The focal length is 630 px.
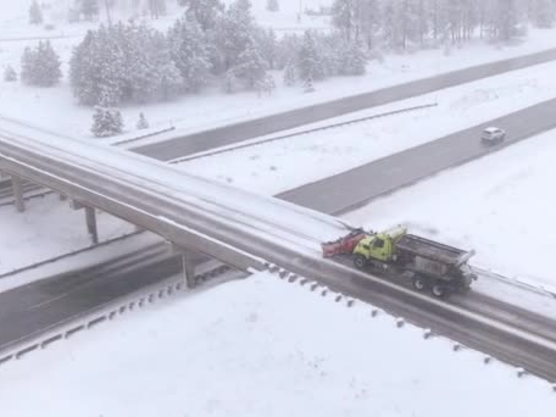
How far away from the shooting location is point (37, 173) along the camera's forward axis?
45.4 m

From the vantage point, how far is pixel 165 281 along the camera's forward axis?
39093 millimetres

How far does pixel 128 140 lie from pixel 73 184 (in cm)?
2067

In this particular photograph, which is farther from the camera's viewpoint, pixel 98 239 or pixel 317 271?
pixel 98 239

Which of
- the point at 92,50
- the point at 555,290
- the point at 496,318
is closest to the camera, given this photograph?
the point at 496,318

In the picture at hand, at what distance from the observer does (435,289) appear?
2816 centimetres

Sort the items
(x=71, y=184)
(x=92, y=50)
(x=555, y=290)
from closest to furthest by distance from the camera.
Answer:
(x=555, y=290) < (x=71, y=184) < (x=92, y=50)

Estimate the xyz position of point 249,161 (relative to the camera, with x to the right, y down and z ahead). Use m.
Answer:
(-2.53, -4.15, 56.02)

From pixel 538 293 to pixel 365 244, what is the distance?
8314 mm

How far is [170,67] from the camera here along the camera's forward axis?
8024cm

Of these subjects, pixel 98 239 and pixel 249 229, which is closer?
pixel 249 229

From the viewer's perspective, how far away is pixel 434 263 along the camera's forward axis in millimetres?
27819

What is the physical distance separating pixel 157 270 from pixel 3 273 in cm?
1025

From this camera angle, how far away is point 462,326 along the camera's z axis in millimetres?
26112

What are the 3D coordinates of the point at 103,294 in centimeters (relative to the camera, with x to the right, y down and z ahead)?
(-1049, 516, 3818)

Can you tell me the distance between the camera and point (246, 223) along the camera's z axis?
3631 centimetres

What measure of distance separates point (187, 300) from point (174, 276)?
8642 mm

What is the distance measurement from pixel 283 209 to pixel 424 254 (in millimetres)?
12084

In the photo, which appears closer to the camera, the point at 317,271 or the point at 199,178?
the point at 317,271

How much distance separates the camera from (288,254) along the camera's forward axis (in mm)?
32497

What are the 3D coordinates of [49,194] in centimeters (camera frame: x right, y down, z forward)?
(-1858, -114, 5189)

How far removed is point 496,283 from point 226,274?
51.8 ft

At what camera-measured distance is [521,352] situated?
80.2 feet
